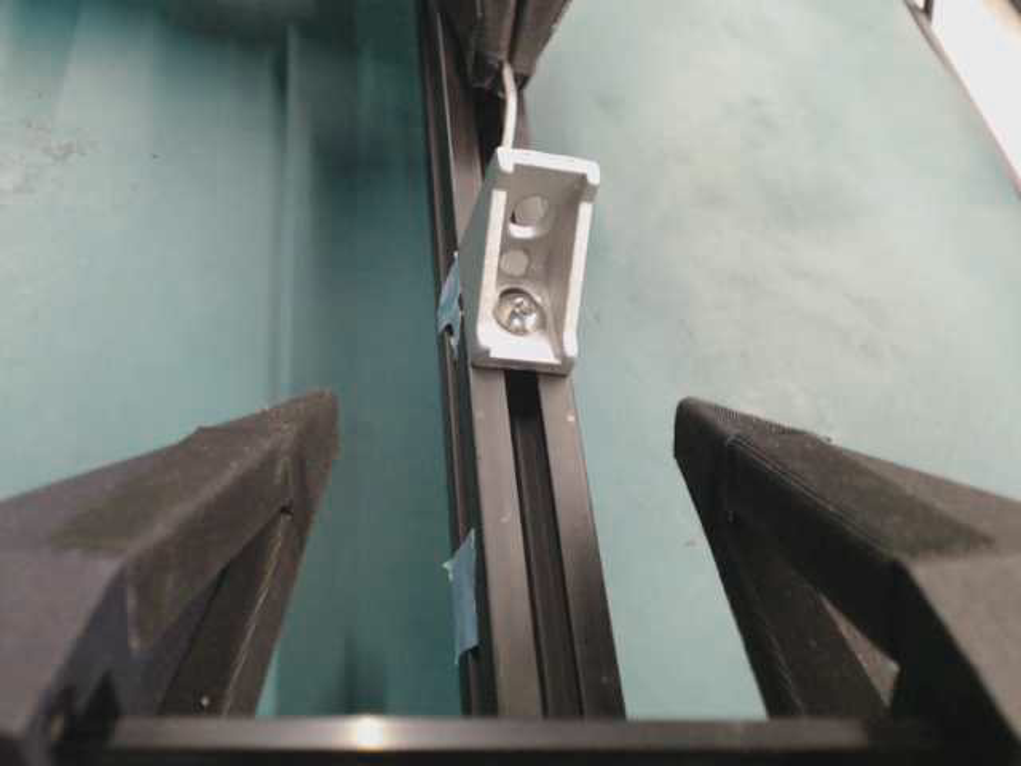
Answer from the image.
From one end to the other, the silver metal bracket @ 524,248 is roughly 0.04 m.
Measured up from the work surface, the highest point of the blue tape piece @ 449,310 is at 0.03 m.
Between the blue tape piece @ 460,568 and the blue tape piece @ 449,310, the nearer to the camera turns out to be the blue tape piece @ 460,568.
